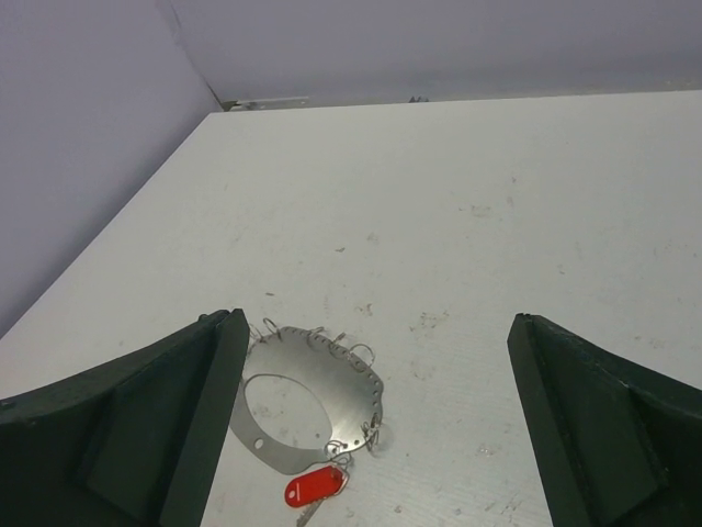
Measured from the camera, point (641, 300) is 0.369 metres away.
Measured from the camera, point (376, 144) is 0.657 metres away.
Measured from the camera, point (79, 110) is 0.751 metres away.
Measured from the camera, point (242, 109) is 0.928 metres away.
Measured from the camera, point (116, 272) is 0.682 metres away.
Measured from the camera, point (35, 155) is 0.708 metres away.
